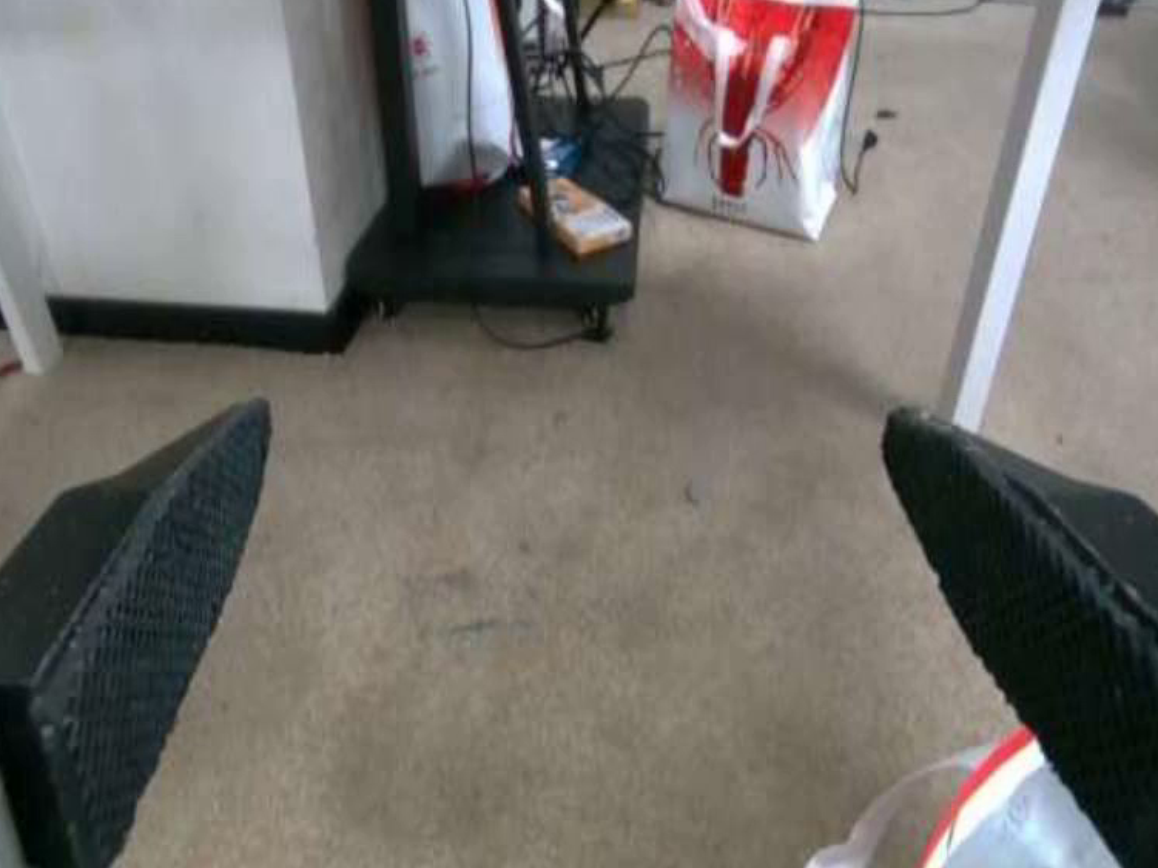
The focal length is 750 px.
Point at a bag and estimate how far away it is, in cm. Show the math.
Location: (762, 39)
Endpoints: (669, 88), (843, 109)
Span in pixels = sqrt((843 - 669)^2 + (109 - 88)^2) = 175 px
Physical span: about 27.4 cm
Distance from the camera = focal length * physical span / span in pixels = 750 * 27.4 / 175 = 117.4 cm
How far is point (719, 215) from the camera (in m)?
1.283
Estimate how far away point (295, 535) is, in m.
0.798
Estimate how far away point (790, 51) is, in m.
1.124
